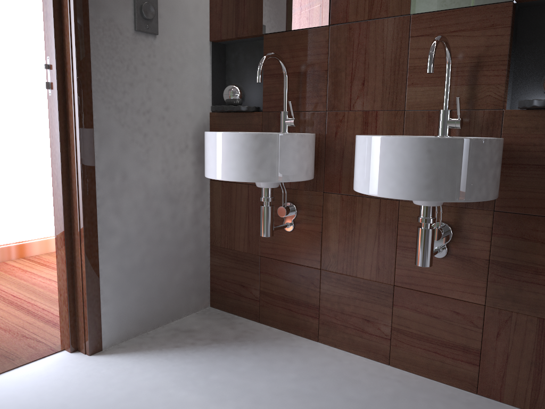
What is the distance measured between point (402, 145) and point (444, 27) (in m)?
0.56

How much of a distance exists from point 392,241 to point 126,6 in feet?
4.37

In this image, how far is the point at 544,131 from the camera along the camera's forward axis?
4.59 ft

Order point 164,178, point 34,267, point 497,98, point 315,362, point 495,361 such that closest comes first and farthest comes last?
point 497,98 < point 495,361 < point 315,362 < point 164,178 < point 34,267

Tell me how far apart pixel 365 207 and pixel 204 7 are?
3.79 ft

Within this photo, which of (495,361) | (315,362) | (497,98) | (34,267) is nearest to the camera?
(497,98)

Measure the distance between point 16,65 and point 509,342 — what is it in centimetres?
311

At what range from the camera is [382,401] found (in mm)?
1557

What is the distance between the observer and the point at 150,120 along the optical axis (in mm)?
1942

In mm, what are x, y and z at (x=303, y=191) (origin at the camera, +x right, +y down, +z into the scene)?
(128, -51, 1936)

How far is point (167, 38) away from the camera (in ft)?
6.44

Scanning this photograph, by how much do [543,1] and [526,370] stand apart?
3.75ft

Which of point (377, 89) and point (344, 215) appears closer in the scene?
point (377, 89)

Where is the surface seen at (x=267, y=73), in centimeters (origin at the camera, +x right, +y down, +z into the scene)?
(-2, -55, 198)

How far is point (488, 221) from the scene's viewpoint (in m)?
1.52

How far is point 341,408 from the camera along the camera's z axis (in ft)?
4.98

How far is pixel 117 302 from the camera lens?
1.91 meters

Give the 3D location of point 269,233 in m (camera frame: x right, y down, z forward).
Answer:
(-0.01, 0.11, 1.85)

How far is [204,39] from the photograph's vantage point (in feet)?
6.98

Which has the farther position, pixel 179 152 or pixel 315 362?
pixel 179 152

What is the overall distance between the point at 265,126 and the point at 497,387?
1.30 meters

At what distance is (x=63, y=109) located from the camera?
1717 mm

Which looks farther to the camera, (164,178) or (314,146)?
(164,178)
